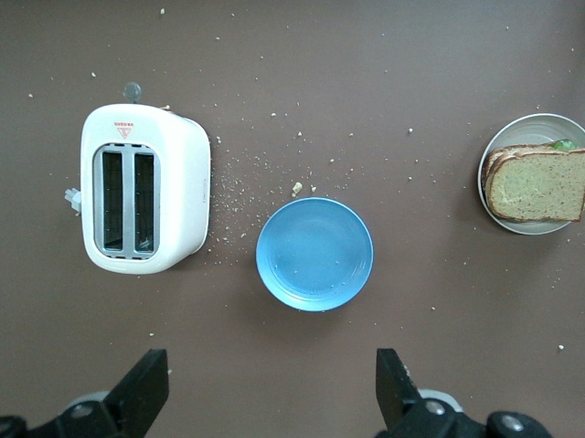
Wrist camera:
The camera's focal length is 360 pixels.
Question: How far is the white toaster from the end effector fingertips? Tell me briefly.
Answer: 372 mm.

